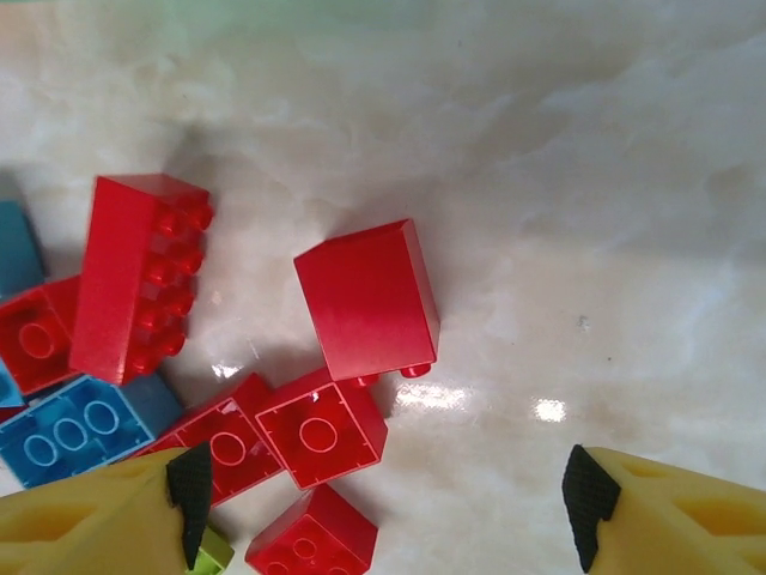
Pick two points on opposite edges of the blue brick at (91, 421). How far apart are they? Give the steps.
Real span ~ 6.8 cm
Endpoints: (9, 468), (162, 383)
Span in the image = sqrt((162 - 9)**2 + (468 - 383)**2) = 175 px
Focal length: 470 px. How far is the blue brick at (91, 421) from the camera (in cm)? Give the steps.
Depth = focal length * real span / span in the image = 470 * 6.8 / 175 = 18.3 cm
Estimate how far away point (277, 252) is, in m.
0.163
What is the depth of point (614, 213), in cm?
14.4
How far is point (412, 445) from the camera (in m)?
0.175
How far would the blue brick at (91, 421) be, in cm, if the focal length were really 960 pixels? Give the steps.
Depth = focal length * real span / span in the image = 960 * 6.8 / 175 = 37.3 cm
